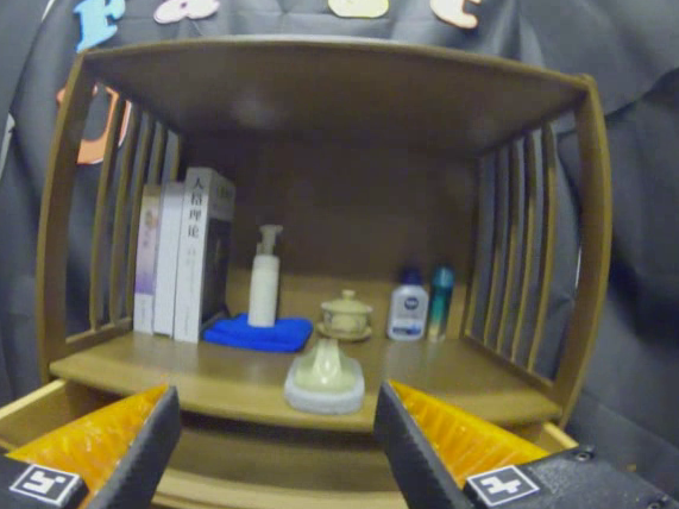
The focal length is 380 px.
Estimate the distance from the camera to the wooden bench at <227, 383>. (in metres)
0.364
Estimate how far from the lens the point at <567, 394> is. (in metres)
0.314
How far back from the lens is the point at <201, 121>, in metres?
0.542
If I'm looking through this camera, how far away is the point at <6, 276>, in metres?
0.815
